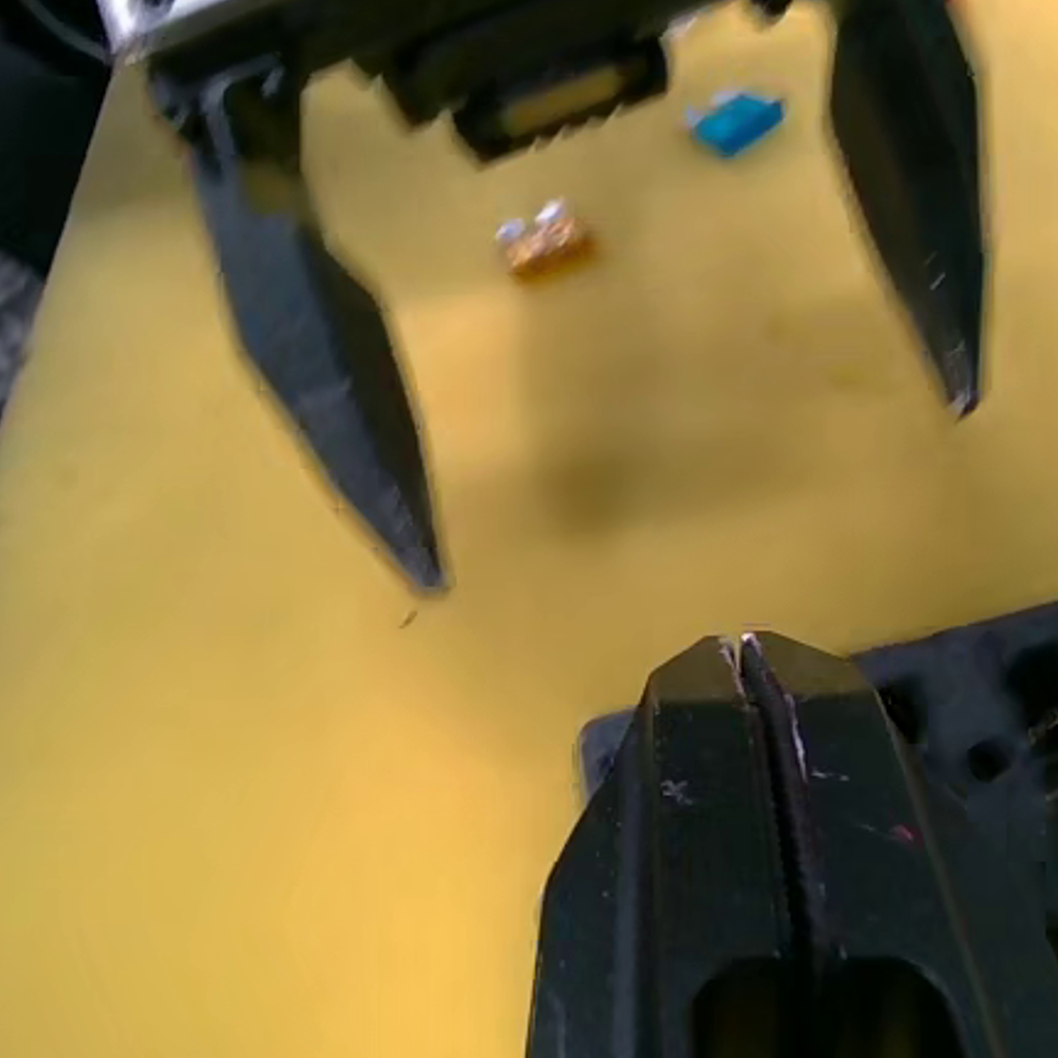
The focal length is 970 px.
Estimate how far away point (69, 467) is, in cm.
19.7
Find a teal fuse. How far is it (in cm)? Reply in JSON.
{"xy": [735, 119], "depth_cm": 21.0}
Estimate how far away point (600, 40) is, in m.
0.142
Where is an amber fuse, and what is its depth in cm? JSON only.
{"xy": [541, 239], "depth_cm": 20.1}
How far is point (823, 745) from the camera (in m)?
0.072
